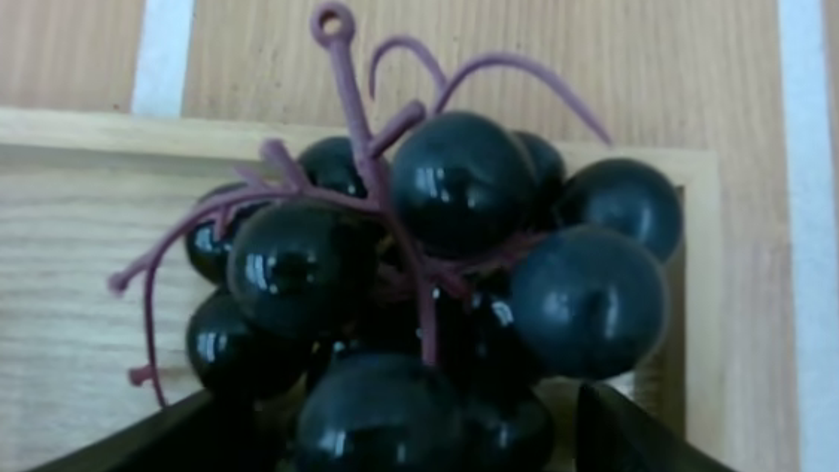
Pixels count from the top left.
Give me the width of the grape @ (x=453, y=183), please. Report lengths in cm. 2.0 cm.
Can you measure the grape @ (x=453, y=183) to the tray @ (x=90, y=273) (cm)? 9.8 cm.
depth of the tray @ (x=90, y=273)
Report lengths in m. 0.126 m.
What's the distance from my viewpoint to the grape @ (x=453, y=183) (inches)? 3.0 in.
